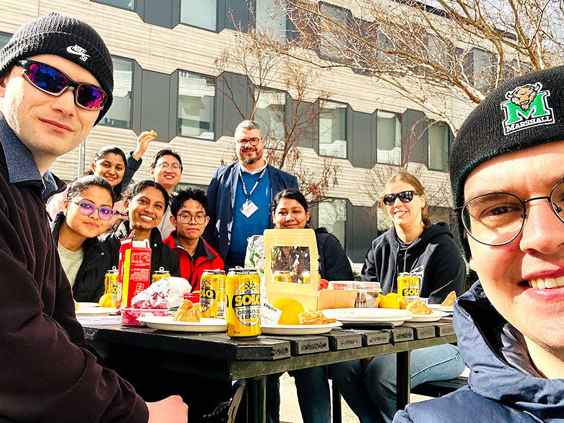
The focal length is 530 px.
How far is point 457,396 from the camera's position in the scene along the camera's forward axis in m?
1.22

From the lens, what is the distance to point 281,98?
15.9m

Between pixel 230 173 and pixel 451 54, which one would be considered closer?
pixel 230 173

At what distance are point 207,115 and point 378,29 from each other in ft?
25.4

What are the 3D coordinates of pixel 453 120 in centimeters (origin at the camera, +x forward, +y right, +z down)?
(1774, 579, -305)

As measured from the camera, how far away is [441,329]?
2.89 meters

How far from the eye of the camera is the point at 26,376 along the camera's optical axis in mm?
1716

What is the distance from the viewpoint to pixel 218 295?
2943 millimetres

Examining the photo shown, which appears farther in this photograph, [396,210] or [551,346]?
[396,210]

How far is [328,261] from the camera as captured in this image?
16.7 feet

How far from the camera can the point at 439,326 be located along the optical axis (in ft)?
9.44

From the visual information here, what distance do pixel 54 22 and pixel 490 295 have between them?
2060mm

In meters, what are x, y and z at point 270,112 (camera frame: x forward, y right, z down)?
(15.71, -0.33, -2.92)

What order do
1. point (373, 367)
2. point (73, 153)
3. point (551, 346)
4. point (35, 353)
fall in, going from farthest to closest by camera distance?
point (73, 153) → point (373, 367) → point (35, 353) → point (551, 346)

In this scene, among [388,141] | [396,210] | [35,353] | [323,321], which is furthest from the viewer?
[388,141]

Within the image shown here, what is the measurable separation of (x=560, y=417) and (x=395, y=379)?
2.33 meters

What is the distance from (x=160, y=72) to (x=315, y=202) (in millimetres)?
5614

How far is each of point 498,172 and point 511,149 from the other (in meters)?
0.06

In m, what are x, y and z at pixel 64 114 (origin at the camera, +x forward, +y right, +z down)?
(2.26, -0.91, -0.41)

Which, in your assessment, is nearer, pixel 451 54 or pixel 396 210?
pixel 396 210

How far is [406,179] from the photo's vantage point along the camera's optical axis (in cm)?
469

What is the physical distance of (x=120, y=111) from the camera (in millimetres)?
14084

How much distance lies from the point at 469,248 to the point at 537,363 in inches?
12.3
